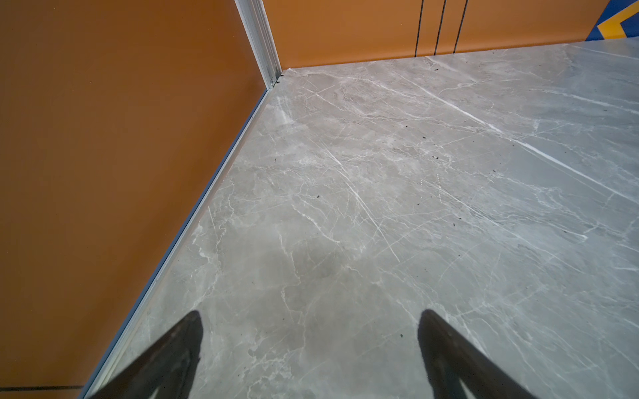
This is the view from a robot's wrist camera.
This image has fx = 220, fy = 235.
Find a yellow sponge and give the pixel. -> I can't tell, because I don't see any yellow sponge.
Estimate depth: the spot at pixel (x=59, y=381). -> ~225 millimeters
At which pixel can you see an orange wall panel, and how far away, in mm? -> (x=104, y=138), 259 millimeters
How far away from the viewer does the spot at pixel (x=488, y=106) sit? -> ~340 millimeters
